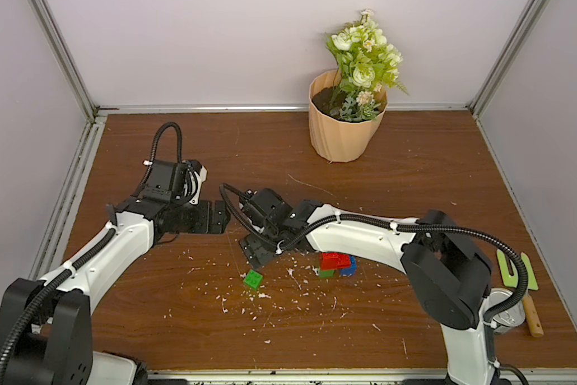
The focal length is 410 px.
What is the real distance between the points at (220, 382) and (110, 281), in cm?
39.7
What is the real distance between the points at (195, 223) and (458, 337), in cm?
47.7
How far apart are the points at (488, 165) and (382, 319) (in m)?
0.558
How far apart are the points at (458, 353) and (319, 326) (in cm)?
30.5
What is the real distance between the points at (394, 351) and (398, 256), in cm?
40.1
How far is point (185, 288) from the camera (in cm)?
89.2
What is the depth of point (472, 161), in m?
1.137
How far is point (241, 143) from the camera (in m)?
1.154
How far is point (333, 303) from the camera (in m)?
0.864
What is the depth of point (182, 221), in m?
0.752
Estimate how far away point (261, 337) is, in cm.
82.5
